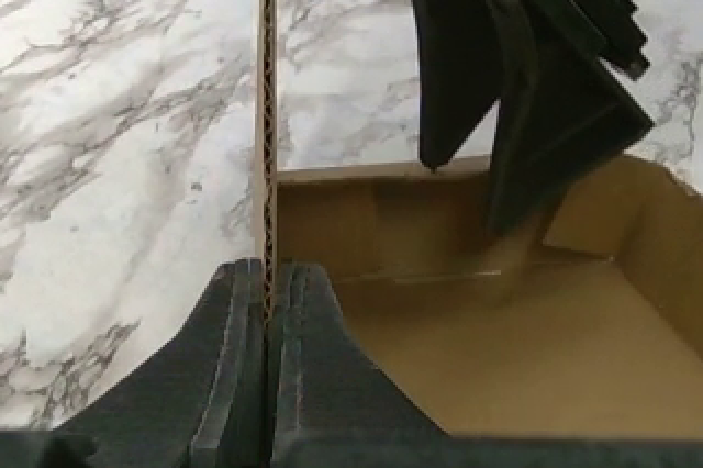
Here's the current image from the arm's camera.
Where does the box located at (627,319) sit laterally compared with the fingertips? Report lengths in centimeters. Answer in JSON. Use signs: + is right.
=> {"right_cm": 15.6}
Would the hand remain short of the box located at (627,319) following a 32 cm forward move along its axis? Answer in JSON.
=> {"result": false}
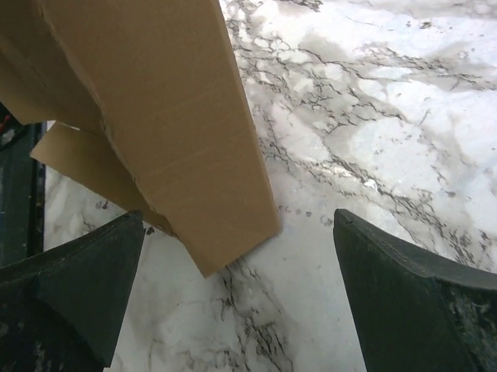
Where does the cardboard located at (124,59) sit laterally compared with the fingertips? Report lengths in centimeters. Answer in JSON. Use signs: + is right.
=> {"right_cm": -4.1}
Would the hand remain short of the cardboard located at (124,59) following a 6 cm forward move along its axis? Answer in JSON.
=> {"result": false}
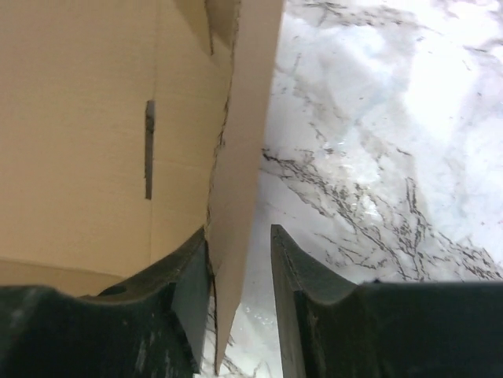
Where does the cardboard located at (119,94) sit laterally compared with the fingertips? Report lengths in centimeters. Answer in JSON. Use signs: + is right.
=> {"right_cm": -7.4}
Would the hand remain short of the cardboard located at (119,94) following a 5 cm forward move along its axis? Answer in JSON.
=> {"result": true}
